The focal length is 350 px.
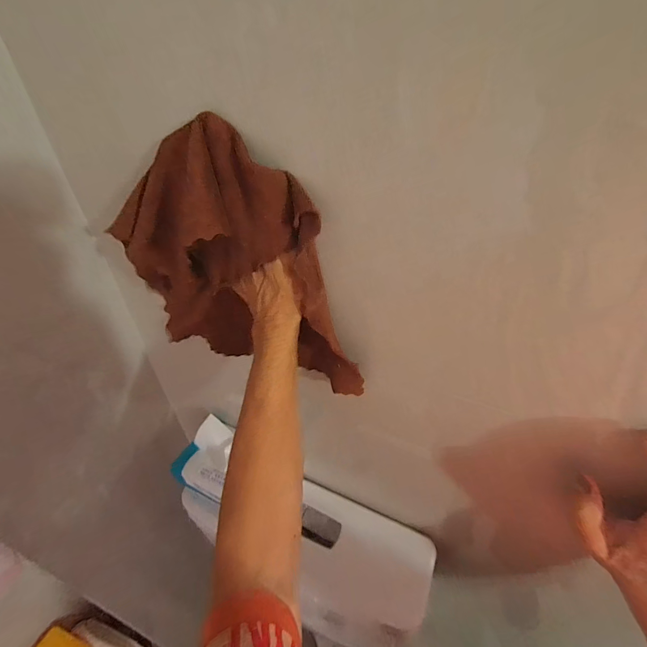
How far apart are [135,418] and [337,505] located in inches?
12.96

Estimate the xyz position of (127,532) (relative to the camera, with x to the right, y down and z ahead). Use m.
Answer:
(-0.341, 0.364, 0.601)

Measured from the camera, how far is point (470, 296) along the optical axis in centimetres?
51.1

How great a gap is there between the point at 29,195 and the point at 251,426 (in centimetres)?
31.1

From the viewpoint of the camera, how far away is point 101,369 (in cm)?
46.0

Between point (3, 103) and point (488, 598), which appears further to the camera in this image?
point (488, 598)

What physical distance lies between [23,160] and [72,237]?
0.264ft

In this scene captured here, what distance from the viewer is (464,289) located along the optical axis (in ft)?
1.686

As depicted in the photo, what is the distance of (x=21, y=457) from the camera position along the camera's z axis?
39.8cm

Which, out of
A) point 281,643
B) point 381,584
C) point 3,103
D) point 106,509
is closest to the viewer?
point 281,643

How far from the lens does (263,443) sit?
0.889 ft

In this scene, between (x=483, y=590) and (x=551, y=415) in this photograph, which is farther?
(x=483, y=590)

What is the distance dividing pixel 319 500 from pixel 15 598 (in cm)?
121.6

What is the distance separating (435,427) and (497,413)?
0.089 meters

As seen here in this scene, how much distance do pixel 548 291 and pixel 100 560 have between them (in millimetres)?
804

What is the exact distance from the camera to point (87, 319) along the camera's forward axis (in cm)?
42.1

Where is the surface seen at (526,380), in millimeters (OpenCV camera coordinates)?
(282, 78, 478)

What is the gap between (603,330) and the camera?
418mm

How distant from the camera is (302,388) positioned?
525mm

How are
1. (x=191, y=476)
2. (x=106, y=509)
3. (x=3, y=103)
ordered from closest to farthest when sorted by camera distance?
(x=3, y=103)
(x=191, y=476)
(x=106, y=509)

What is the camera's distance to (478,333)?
0.511 m

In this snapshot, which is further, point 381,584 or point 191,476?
point 191,476

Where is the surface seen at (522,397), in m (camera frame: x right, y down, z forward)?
(0.278, 0.103, 0.480)
